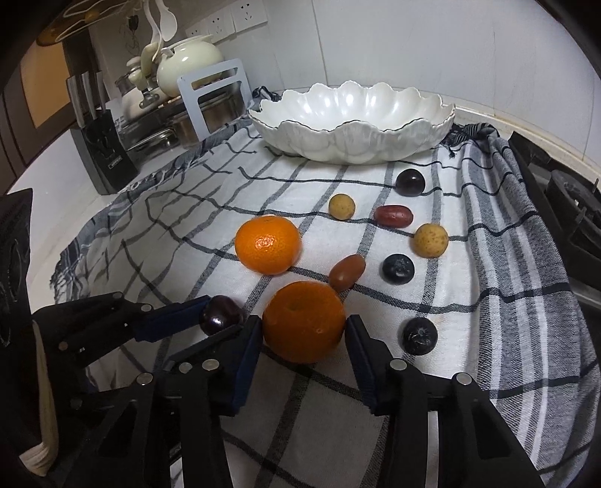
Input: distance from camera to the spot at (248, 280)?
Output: 17.1 cm
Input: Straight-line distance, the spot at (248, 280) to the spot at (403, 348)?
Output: 11.9 cm
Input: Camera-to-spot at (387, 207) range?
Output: 17.7 cm
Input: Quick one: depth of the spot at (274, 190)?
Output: 24.5 cm
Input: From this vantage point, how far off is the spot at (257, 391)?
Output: 11.7 cm
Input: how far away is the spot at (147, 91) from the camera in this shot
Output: 35.8 cm
